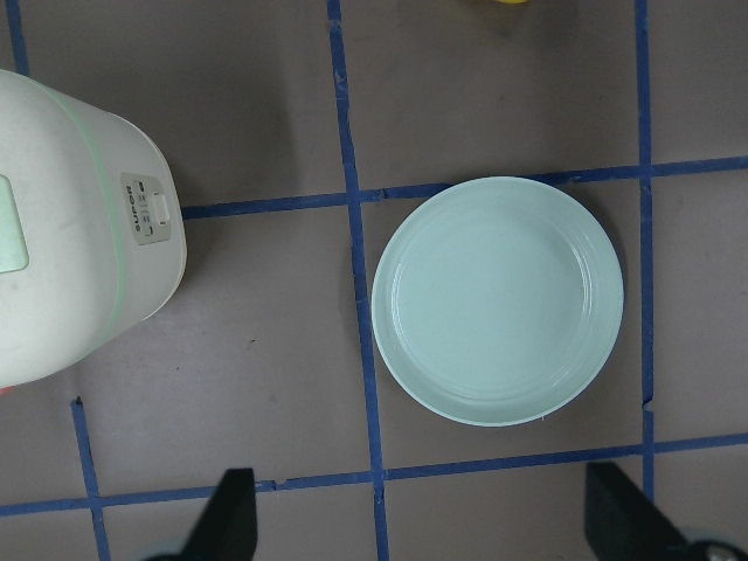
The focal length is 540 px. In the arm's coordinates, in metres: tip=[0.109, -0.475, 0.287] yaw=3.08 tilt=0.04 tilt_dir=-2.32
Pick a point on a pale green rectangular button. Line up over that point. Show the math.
Pale green rectangular button: at (14, 256)
Spot straight below the gripper: (384, 323)
Offset right in the image ≈ -0.179 m
Offset up in the image ≈ 0.065 m
Image right, in the arm's axes = (cos(yaw), sin(yaw)) = (cos(3.08), sin(3.08)) = (-0.998, 0.062)
Image up, in the arm's axes = (-sin(yaw), cos(yaw)) = (-0.062, -0.998)
Move = offset right × image right + offset up × image up = -0.179 × (-0.998, 0.062) + 0.065 × (-0.062, -0.998) = (0.175, -0.076) m
Goal = tip + move = (0.109, -0.475) + (0.175, -0.076) = (0.284, -0.551) m
Distance to move = √(0.175² + (-0.076)²) = 0.191 m
Lined up before moving (within 0.02 m)? 0.191 ≥ 0.02, so no
